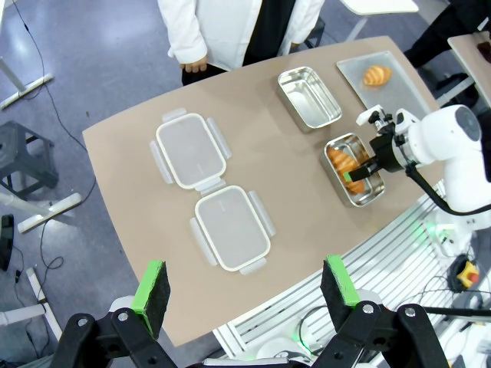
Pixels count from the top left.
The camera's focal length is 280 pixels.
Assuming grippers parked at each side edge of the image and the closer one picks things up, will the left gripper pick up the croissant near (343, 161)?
no
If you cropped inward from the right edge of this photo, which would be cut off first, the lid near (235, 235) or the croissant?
the croissant
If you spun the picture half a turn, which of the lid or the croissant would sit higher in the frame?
the lid
